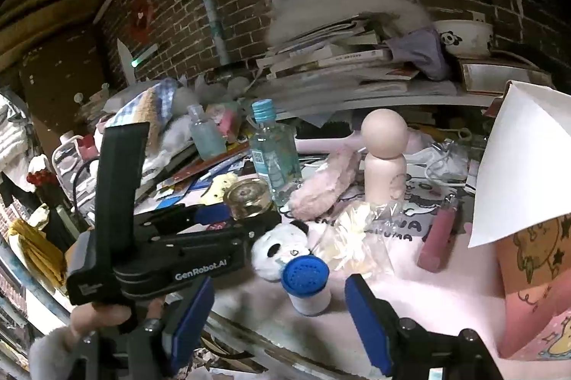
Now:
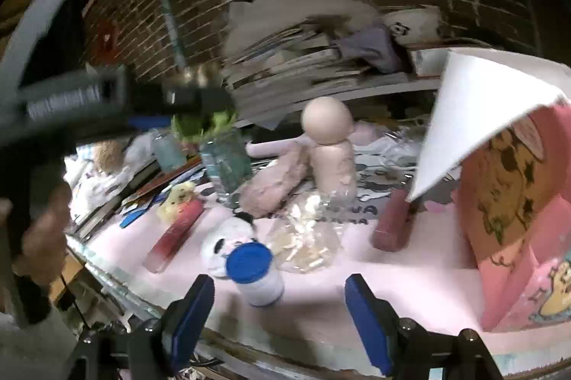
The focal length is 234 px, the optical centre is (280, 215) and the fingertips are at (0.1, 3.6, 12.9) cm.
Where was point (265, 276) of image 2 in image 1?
[322, 290]
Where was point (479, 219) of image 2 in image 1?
[513, 253]
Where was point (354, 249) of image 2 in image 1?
[399, 266]
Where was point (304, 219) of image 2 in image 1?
[355, 231]
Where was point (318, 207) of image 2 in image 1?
[368, 220]
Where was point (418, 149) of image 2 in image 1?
[461, 167]
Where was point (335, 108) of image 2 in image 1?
[395, 125]
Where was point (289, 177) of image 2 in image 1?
[340, 183]
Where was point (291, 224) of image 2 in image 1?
[341, 234]
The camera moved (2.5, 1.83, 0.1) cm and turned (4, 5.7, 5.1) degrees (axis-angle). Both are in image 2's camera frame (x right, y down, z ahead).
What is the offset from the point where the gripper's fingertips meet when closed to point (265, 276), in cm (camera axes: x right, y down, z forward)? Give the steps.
In image 1: (322, 290)
Lens distortion: small
Corrected for the turn = (322, 290) rotated by (-4, -5.7, -5.1) degrees = (306, 304)
Parallax in x = 306 - 265 = 41 px
Pixels from centre = 306 - 280 = 26 px
Depth = (focal length × move right - pixels from centre × move ahead) / parallax = (234 × 2.5 - 26 × 0.1) / 41 = (585 - 2.6) / 41 = 582.4 / 41 = 14.2 cm
Right of the camera = (x - centre x) × depth / focal length = (265 - 280) × 14.2 / 234 = -0.9 cm
Down from the camera = (y - centre y) × depth / focal length = (276 - 215) × 14.2 / 234 = 3.7 cm
From the fingertips = (right, down, depth) - fingertips = (-0.9, 3.7, 14.2) - (0.1, 3.6, 12.9) = (-1.0, 0.1, 1.3) cm
Between the fingers? maybe
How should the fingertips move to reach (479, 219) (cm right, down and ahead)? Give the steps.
In image 1: (513, 253)
Lens distortion: too large to triangulate
Depth by eye ≈ 12.0 cm
Right of the camera ≈ 13.9 cm
Down from the camera ≈ 0.2 cm
From the fingertips = (right, down, depth) - fingertips = (13.9, 0.2, 12.0) - (0.1, 3.6, 12.9) = (13.8, -3.4, -0.9) cm
Between the fingers? no
